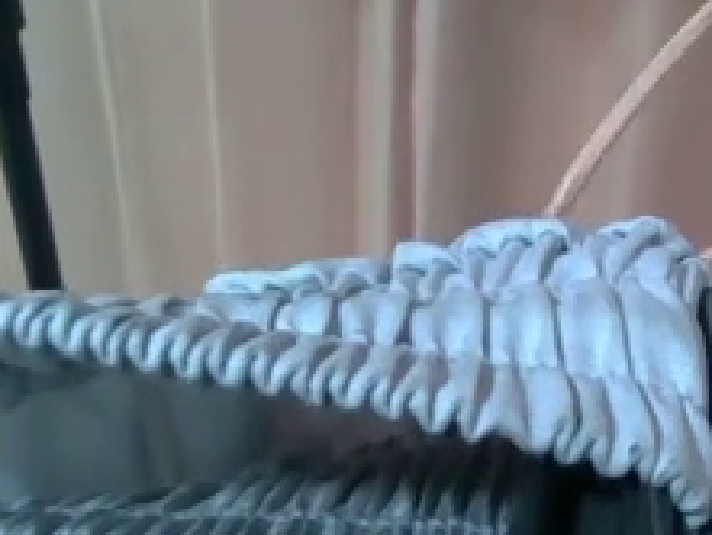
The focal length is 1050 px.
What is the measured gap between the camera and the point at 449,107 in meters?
0.74

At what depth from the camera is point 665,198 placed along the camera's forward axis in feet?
2.28

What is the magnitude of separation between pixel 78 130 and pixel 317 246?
249 millimetres

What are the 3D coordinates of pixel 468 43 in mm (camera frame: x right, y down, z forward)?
(77, -148, 712)

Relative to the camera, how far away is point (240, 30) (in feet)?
2.77

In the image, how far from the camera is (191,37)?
3.003ft

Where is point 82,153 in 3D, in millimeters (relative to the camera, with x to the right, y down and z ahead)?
(-235, -99, 1030)

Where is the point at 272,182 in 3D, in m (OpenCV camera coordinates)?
(-0.062, -0.068, 0.904)

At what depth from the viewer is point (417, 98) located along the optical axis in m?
0.77

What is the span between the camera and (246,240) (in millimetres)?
951

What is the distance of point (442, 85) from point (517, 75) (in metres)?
0.05

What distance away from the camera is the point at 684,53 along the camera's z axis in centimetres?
62.4

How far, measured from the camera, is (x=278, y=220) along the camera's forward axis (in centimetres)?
92.2

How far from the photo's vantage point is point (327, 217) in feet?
2.96
